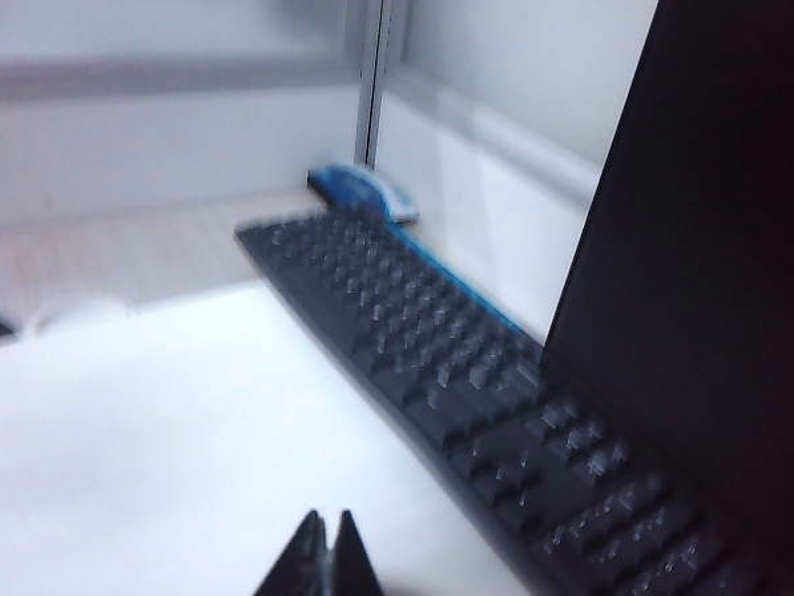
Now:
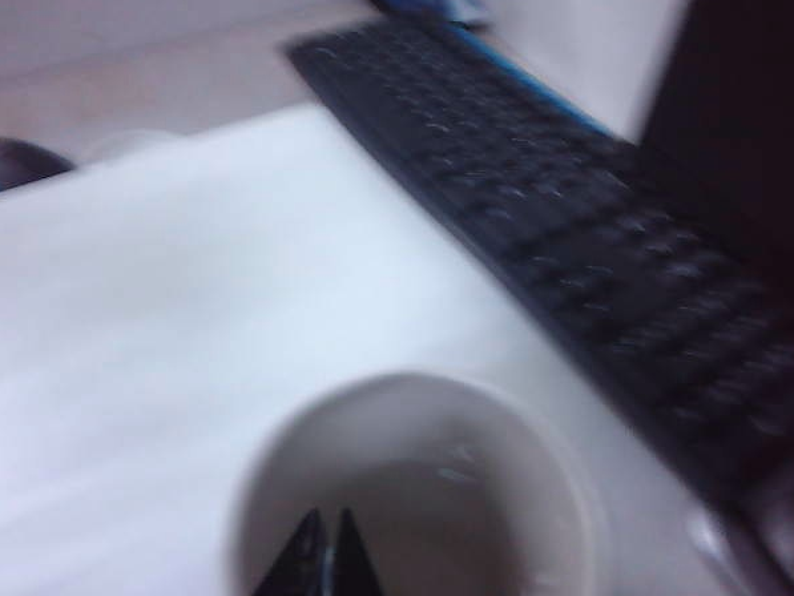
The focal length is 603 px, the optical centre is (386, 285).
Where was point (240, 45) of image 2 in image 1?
[189, 220]
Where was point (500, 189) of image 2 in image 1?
[434, 380]
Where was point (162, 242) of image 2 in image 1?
[96, 418]
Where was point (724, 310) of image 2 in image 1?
[639, 510]
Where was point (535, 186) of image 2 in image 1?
[462, 379]
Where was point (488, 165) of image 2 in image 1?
[424, 356]
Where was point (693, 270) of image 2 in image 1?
[610, 469]
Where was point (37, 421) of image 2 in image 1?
out of view
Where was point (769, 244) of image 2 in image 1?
[674, 456]
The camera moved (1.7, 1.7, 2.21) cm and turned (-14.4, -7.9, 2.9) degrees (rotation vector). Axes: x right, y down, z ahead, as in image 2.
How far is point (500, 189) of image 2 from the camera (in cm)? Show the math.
In image 1: (434, 380)
Lens distortion: small
With the camera's turn undone = (434, 380) rotated by (14.4, 7.9, -2.9) degrees = (520, 223)
Shift in y = 223 − 189 = 34 px
Pixels from centre = 223 − 285 = -62 px
Depth = (focal length × move down − pixels from centre × move ahead) ÷ shift = (603 × 1.7 − (-62) × 2.21) ÷ 34 = (1025.1 − (-137.02)) ÷ 34 = 1162.12 ÷ 34 = 34.2 cm
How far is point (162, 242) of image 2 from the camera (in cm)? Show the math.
In image 1: (96, 418)
Lens distortion: small
With the camera's turn undone = (96, 418) rotated by (14.4, 7.9, -2.9) degrees = (201, 273)
Shift in x = 201 − 162 = 39 px
Pixels from centre = 201 − 386 = -185 px
Depth = (focal length × move right − pixels from centre × move ahead) ÷ shift = (603 × 1.7 − (-185) × 2.21) ÷ 39 = (1025.1 − (-408.85)) ÷ 39 = 1433.95 ÷ 39 = 36.8 cm
